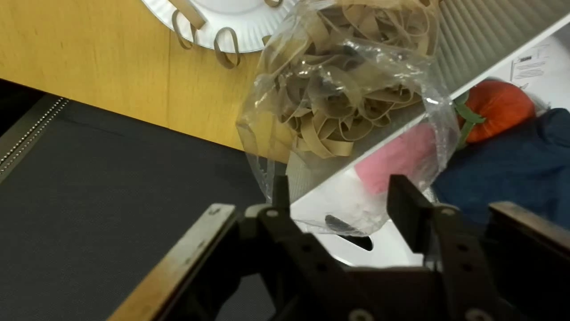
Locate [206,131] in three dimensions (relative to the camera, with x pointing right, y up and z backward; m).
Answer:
(-0.129, 0.048, -0.543)

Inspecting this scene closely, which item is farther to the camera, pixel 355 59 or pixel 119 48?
pixel 119 48

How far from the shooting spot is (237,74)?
1.484 ft

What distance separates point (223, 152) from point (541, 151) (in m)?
0.442

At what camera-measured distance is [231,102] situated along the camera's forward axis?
1.604ft

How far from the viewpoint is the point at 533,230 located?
0.112 m

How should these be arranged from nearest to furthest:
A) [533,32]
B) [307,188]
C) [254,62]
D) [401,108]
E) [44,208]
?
[533,32] < [401,108] < [307,188] < [254,62] < [44,208]

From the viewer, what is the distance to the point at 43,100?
56.2cm

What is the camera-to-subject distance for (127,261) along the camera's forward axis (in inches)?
18.65

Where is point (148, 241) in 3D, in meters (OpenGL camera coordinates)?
(-0.205, -0.122, -0.494)

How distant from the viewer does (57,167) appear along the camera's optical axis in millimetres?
519

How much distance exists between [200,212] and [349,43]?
396 millimetres

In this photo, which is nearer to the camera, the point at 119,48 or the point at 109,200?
the point at 119,48

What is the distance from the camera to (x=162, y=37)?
430 mm

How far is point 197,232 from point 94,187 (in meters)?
0.487

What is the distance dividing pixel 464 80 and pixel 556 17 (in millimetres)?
61

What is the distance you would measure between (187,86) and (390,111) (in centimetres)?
31.4

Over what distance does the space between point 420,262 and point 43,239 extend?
1.861ft

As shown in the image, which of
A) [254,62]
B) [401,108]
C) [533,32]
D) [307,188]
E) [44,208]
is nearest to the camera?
[533,32]

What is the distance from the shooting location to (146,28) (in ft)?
1.389

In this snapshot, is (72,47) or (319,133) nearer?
(319,133)

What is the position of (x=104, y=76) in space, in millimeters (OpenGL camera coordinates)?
(-271, 126, -493)

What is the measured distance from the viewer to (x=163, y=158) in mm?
564
